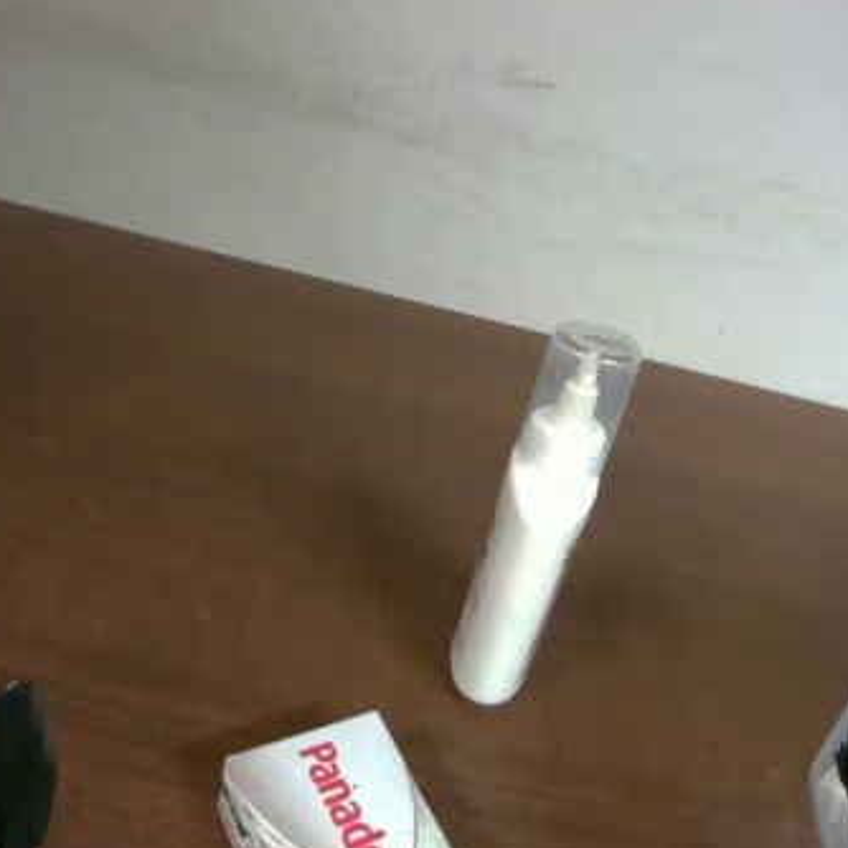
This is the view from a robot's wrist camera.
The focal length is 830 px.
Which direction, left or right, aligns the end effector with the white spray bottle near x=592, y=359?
right
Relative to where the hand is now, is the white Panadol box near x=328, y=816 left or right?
left
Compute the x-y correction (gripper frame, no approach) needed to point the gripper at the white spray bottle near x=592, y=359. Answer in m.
0.042 meters to the right; 0.021 meters down
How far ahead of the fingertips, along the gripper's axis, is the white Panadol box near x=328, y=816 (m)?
~0.086 meters
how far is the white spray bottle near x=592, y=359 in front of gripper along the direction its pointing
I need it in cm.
~16.9 centimeters
